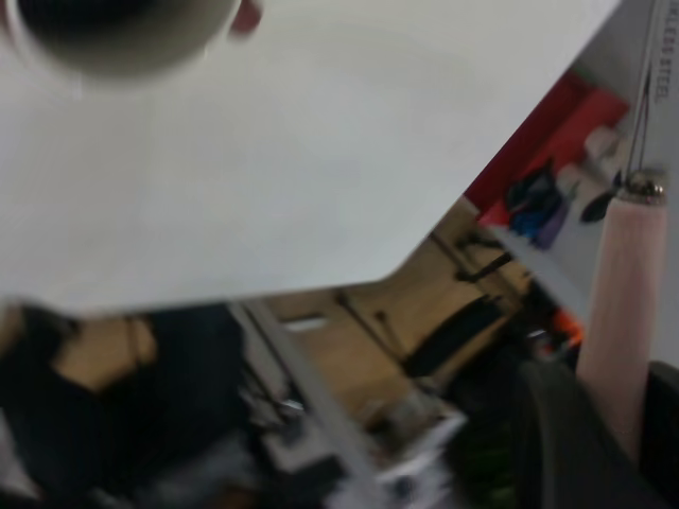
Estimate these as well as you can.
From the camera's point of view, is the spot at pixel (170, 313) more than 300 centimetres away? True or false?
False
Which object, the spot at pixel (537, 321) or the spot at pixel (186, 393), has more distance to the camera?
spot at pixel (537, 321)
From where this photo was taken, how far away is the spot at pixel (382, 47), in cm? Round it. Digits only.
45
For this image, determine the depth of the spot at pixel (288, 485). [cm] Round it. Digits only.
57
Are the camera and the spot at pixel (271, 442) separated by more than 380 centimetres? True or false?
False
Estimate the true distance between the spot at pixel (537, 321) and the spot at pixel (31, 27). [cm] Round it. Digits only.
300
